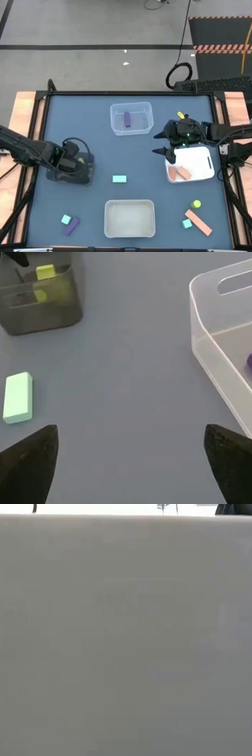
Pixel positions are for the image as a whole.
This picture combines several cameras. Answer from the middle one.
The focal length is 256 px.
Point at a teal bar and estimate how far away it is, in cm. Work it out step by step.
Pixel: (17, 396)
Opposite edges: (4, 398), (32, 398)
Size in pixels = 32 - 4 = 28 px
Actual size ≈ 3.2 cm
Depth = focal length * actual size / size in pixels = 256 * 3.2 / 28 = 29.3 cm
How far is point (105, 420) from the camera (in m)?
0.271
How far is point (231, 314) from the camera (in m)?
0.295
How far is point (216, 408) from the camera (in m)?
0.256
